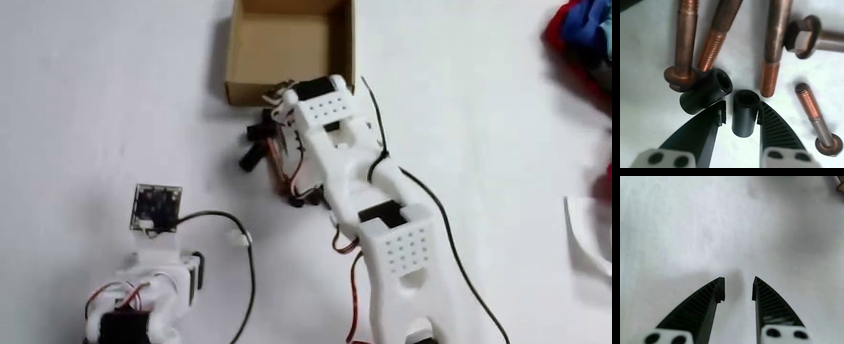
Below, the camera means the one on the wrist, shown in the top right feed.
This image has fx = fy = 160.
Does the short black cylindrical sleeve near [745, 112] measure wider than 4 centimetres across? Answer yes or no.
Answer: no
